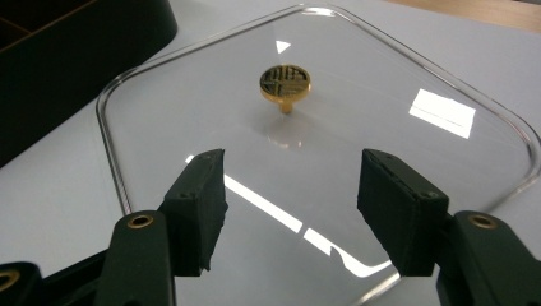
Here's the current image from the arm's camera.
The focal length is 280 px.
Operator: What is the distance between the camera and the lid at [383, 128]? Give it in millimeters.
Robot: Around 194 millimeters.
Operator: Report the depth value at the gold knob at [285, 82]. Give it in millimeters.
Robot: Around 179 millimeters.
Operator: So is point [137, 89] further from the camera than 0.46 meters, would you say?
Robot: No.
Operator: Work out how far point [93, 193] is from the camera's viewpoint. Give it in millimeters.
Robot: Around 186 millimeters.
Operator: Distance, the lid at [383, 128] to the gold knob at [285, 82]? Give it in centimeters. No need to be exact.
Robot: Around 8 centimeters.
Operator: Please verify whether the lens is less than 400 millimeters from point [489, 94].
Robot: Yes.
